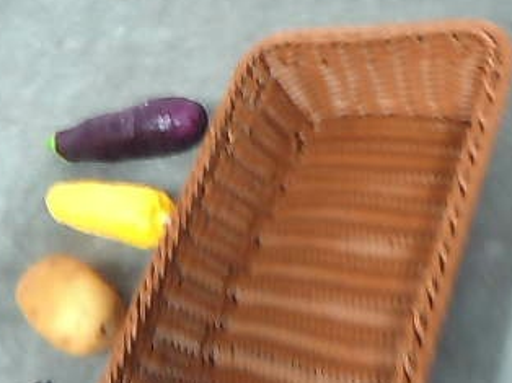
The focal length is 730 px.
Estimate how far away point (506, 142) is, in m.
0.464
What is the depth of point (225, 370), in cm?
46.4
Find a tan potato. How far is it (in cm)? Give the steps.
Pixel: (67, 302)
Endpoints: (40, 335), (101, 274)
Span in pixels = √((101 - 40)² + (335 - 274)²) = 86 px
True span ≈ 5.7 cm
Distance = focal length × true span / span in pixels = 730 × 5.7 / 86 = 48.4 cm
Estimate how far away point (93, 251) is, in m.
0.571
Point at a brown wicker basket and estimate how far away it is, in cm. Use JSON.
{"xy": [312, 261], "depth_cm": 47.6}
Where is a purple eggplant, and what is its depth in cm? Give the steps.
Pixel: (131, 131)
Endpoints: (128, 108), (135, 158)
Span in pixels = √((135 - 128)² + (158 - 108)²) = 50 px
True span ≈ 3.9 cm
Distance = focal length × true span / span in pixels = 730 × 3.9 / 50 = 56.9 cm
